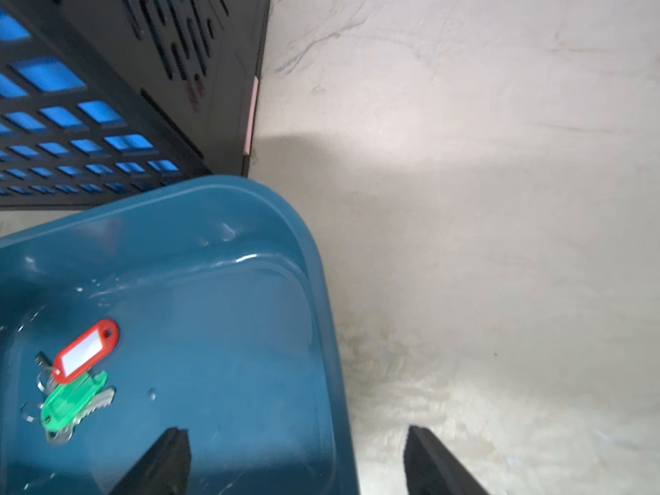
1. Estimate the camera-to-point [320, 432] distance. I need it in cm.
16.9
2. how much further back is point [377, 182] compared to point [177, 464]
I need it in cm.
11.9
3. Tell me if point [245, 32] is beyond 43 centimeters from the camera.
No.
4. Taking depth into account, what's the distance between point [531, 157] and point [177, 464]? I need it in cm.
20.6
